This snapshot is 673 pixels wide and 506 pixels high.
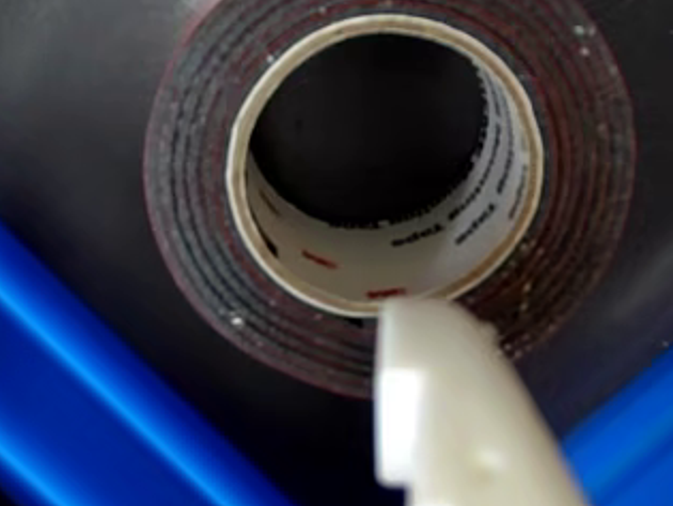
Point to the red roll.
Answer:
(592,120)

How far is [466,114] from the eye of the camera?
0.146 metres

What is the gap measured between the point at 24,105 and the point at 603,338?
10.0 cm

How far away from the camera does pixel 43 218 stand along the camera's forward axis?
5.89 inches

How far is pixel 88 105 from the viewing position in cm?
14.4

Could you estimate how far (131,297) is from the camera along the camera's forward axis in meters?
0.154

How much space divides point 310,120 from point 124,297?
0.041 metres

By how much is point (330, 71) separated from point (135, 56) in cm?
2.9

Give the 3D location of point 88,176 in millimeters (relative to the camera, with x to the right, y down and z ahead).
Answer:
(-38, -12, 147)

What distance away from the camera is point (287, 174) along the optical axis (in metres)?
0.149

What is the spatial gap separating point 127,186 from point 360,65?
4.0 cm

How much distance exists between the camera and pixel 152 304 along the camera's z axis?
15.4 cm

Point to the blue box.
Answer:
(33,408)

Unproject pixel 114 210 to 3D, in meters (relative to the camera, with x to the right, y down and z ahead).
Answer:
(-0.035, -0.006, 0.149)

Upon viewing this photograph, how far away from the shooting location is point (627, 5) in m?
0.140

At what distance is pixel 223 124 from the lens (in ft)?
0.391
